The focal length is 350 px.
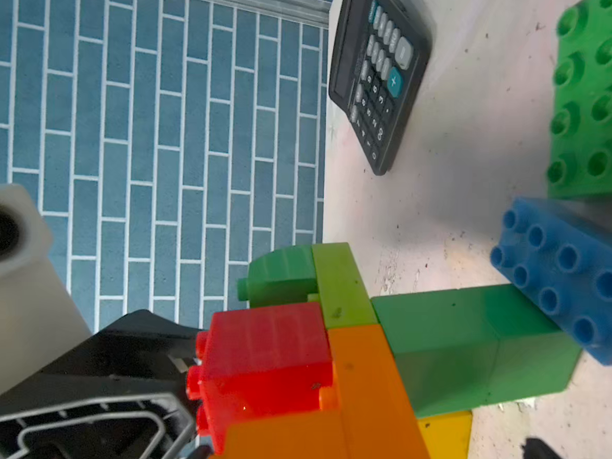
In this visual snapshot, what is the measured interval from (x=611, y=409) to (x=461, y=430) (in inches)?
3.58

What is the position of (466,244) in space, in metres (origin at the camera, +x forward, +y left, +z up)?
(0.202, -0.099, -0.009)

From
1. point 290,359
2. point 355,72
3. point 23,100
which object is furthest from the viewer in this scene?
point 23,100

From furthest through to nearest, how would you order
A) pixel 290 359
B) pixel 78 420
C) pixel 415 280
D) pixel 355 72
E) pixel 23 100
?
1. pixel 23 100
2. pixel 355 72
3. pixel 415 280
4. pixel 78 420
5. pixel 290 359

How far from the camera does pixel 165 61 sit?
713 mm

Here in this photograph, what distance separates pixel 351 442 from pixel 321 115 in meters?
0.735

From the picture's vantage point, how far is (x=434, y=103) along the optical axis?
0.839 ft

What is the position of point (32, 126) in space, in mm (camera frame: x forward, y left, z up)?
(674, 442, 154)

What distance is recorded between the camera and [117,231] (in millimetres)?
694

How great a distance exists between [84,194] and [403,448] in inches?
28.92

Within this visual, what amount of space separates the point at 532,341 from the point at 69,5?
0.831 metres

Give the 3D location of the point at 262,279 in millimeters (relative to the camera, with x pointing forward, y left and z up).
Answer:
(146, 16, -19)

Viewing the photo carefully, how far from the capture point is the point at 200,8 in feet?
2.376

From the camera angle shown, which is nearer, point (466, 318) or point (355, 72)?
point (466, 318)

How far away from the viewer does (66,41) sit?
68.5 centimetres

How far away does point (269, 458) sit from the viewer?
0.255 feet

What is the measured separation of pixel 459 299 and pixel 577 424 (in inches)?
2.54

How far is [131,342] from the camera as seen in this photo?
172mm

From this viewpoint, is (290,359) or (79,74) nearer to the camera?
(290,359)

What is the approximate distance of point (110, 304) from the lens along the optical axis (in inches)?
27.15

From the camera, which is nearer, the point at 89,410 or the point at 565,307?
the point at 565,307

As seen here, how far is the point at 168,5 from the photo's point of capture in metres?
0.714

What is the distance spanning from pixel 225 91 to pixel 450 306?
69.3 centimetres
